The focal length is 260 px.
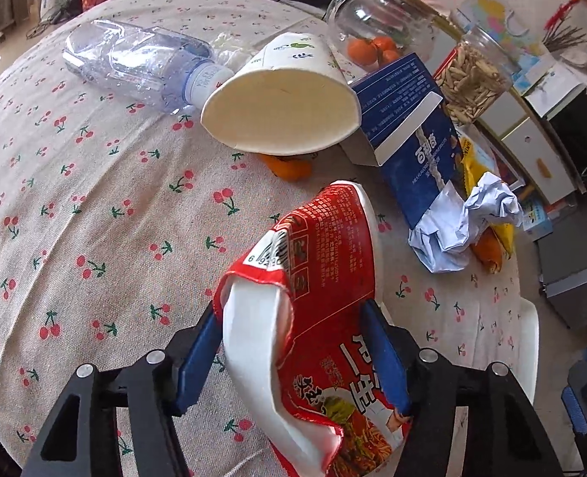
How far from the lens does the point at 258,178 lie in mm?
160

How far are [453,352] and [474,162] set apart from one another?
0.161m

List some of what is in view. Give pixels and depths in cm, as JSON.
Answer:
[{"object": "cherry-print tablecloth", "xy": [86, 214], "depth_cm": 11.2}, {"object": "tipped paper cup", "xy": [281, 104], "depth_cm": 11.7}, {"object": "crushed red instant-noodle cup", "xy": [327, 257], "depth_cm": 9.9}, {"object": "crumpled plastic bottle", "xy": [137, 66], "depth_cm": 11.7}]

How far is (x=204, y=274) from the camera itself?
0.128m

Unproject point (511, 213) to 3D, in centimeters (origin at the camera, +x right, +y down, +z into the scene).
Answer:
(14.6, -1.7, 12.9)

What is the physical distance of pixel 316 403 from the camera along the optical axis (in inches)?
3.62

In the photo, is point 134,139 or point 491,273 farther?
point 491,273

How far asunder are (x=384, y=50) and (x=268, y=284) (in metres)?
0.328

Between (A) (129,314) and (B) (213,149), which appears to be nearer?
(A) (129,314)

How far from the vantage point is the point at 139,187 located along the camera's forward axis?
0.130 meters

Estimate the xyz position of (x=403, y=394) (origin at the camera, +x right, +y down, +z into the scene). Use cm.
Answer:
(3.4, 4.8, 6.5)

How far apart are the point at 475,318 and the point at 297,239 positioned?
0.623 ft

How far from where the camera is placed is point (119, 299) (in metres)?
0.107

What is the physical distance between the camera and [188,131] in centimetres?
15.3

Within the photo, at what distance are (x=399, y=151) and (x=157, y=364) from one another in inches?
6.14

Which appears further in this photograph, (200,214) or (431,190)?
(431,190)

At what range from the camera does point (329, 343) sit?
102 millimetres

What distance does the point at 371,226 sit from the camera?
0.368ft
